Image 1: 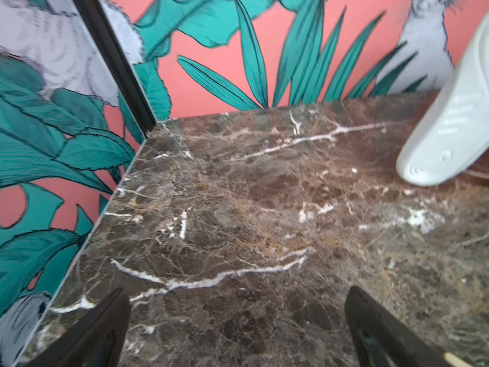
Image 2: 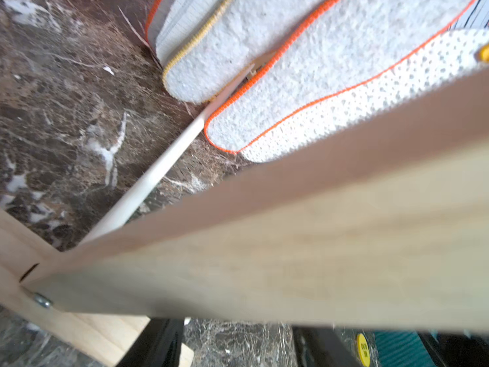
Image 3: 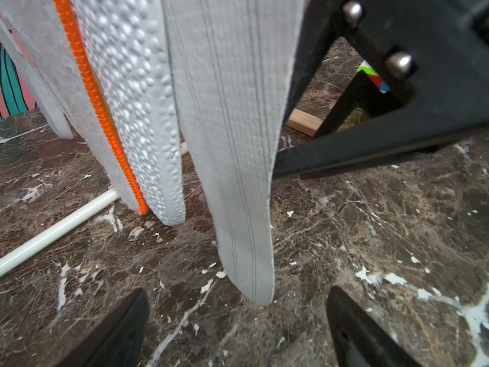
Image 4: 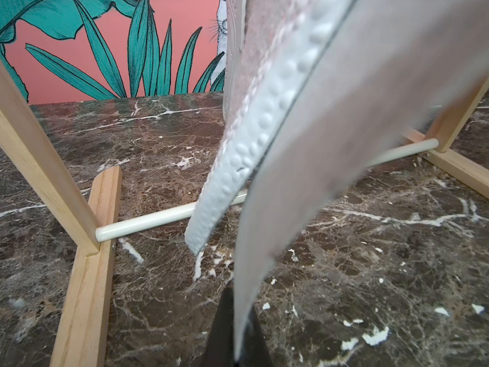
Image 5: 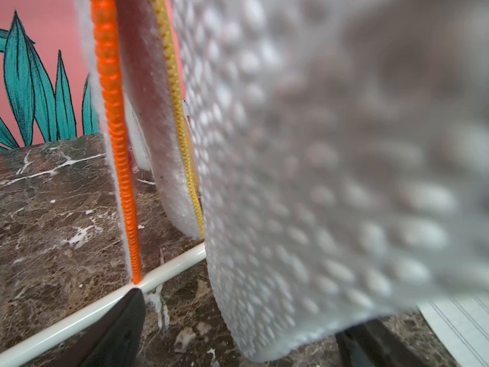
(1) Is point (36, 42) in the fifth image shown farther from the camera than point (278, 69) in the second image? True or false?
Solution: True.
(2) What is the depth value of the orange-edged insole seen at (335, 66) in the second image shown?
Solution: 16.6 cm.
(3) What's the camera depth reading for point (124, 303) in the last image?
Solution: 8.4 cm.
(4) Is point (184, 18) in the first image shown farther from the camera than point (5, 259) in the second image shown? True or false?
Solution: True.
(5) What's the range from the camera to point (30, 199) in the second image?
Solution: 13.3 cm.
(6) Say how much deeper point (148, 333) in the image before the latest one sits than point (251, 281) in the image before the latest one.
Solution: 9.2 cm.
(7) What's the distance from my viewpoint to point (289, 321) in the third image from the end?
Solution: 17.8 cm.
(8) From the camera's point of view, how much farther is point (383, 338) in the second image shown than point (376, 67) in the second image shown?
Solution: 43.9 cm.
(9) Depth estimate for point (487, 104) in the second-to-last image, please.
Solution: 42.4 cm.
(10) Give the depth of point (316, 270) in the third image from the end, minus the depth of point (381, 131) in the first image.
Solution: -13.6 cm.
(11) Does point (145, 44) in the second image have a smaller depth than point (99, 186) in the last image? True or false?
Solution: True.
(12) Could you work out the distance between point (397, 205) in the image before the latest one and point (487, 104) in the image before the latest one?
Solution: 36.3 cm.
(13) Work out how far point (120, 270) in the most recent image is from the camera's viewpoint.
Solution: 21.2 cm.
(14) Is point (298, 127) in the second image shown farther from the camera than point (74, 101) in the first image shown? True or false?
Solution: False.
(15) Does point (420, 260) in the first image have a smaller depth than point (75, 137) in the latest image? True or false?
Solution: True.
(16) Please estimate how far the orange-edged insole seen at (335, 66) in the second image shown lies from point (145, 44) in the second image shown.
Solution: 21.0 cm.
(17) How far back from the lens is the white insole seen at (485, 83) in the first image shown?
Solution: 17.2 cm.
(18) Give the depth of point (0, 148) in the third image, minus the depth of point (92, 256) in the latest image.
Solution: 10.4 cm.
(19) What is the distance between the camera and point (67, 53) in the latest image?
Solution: 35.4 cm.
